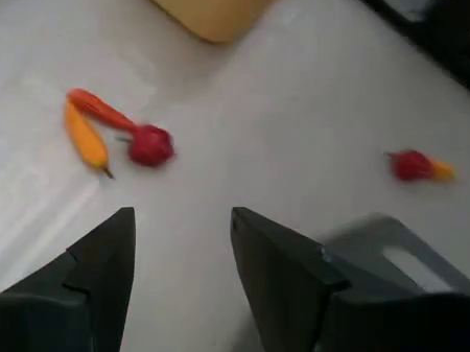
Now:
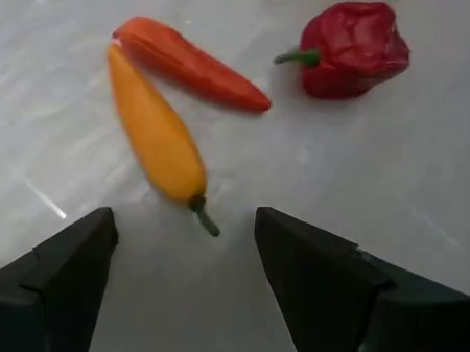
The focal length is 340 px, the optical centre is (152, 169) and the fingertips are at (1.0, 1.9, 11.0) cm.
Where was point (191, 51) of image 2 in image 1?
[101, 104]
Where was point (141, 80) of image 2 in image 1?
[79, 116]
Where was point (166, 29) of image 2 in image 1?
[90, 95]
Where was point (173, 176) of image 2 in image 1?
[93, 155]
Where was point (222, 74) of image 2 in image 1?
[115, 114]
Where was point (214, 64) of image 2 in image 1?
[111, 110]
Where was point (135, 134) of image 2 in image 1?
[77, 138]
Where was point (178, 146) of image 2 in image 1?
[95, 143]
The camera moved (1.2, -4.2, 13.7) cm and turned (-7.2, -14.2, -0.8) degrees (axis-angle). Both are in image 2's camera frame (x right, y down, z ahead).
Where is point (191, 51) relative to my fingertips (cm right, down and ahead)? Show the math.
Match in image 1: (101, 104)
Lens distortion: small
With the camera's turn undone = (101, 104) rotated by (7.2, 14.2, 0.8) degrees = (187, 59)
Parallax in y = 59 − 51 = 8 px, too small to triangulate
Estimated depth ≈ 10.6 cm
Right of the camera = (x − centre x) × depth / focal length = (191 − 152) × 10.6 / 340 = 1.2 cm
Down from the camera = (y − centre y) × depth / focal length = (51 − 169) × 10.6 / 340 = -3.7 cm
From the fingertips = (right, down, depth) − fingertips = (1.2, -3.7, 10.6) − (1.0, 1.9, 11.0) = (0.2, -5.6, -0.4) cm
Between the fingers? no
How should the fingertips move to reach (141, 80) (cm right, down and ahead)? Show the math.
Match in image 1: (79, 116)
Lens distortion: small
With the camera's turn undone = (79, 116) rotated by (7.2, 14.2, 0.8) degrees = (165, 72)
Parallax in x = 165 − 141 = 24 px
Pixels from centre = 165 − 152 = 13 px
Depth = (focal length × move right − pixels from centre × move ahead) / parallax = (340 × 1.2 − 13 × 13.7) / 24 = (408 − 178.1) / 24 = 229.9 / 24 = 9.6 cm
Right of the camera = (x − centre x) × depth / focal length = (141 − 152) × 9.6 / 340 = -0.3 cm
Down from the camera = (y − centre y) × depth / focal length = (80 − 169) × 9.6 / 340 = -2.5 cm
From the fingertips = (right, down, depth) − fingertips = (-0.3, -2.5, 9.6) − (1.0, 1.9, 11.0) = (-1.3, -4.4, -1.4) cm
Between the fingers? no
